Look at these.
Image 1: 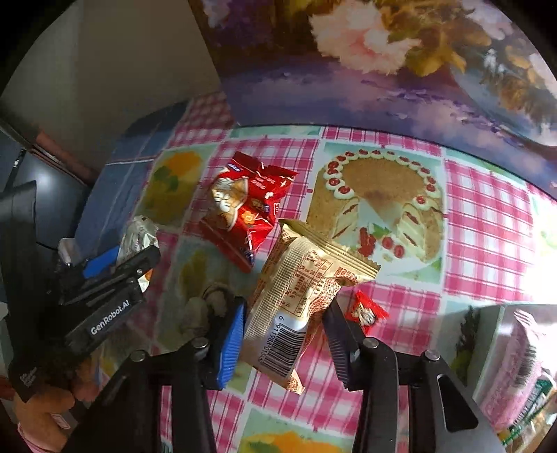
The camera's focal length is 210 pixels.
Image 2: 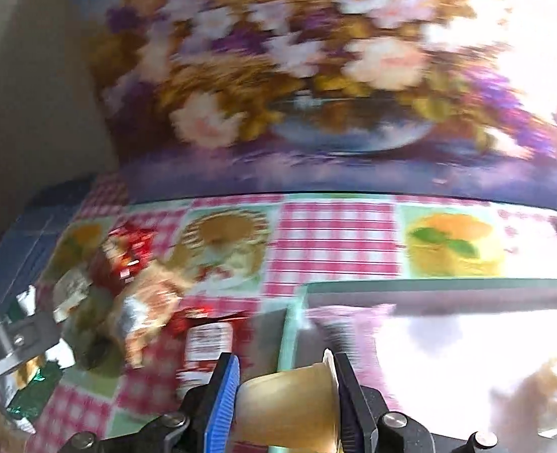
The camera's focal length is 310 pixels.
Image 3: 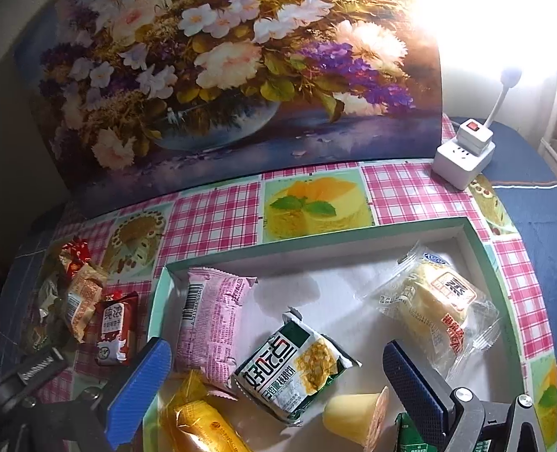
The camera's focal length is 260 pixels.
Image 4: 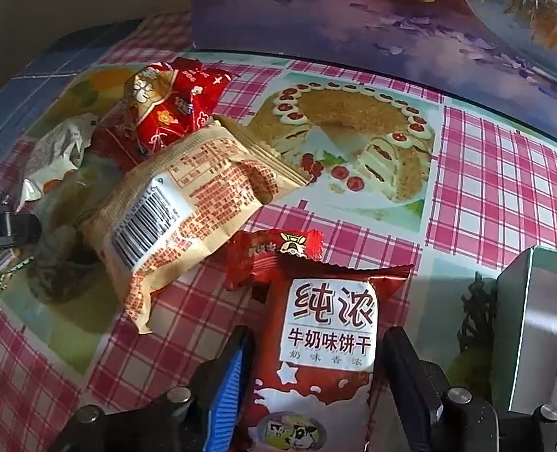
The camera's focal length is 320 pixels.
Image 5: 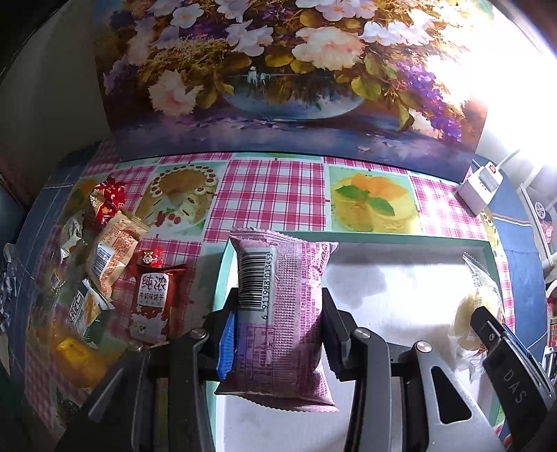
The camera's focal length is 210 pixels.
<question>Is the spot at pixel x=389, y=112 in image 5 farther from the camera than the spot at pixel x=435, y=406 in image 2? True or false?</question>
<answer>true</answer>
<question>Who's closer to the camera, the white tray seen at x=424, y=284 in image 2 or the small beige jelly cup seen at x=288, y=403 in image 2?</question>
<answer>the small beige jelly cup</answer>
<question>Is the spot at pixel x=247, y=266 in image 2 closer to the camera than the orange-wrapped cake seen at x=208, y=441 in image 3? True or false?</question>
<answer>false</answer>
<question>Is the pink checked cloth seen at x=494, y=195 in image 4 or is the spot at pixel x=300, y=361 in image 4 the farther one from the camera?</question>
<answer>the pink checked cloth seen at x=494, y=195 in image 4</answer>
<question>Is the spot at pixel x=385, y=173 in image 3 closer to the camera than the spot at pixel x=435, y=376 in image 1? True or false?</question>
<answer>false</answer>
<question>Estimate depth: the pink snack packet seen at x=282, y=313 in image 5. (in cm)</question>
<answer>around 8.9 cm</answer>
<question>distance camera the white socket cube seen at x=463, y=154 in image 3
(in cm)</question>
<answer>around 23.4 cm</answer>
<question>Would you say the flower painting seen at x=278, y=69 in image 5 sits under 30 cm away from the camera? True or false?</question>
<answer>true</answer>
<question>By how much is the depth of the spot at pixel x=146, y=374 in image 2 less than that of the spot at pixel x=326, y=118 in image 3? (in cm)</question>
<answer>3.7 cm</answer>
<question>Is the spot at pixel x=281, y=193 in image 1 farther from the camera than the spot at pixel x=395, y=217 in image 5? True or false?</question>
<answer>false</answer>
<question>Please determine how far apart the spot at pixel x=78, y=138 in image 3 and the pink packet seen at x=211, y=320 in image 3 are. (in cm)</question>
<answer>around 35.8 cm</answer>
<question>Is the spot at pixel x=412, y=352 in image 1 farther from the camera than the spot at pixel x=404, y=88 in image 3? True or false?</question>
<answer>false</answer>
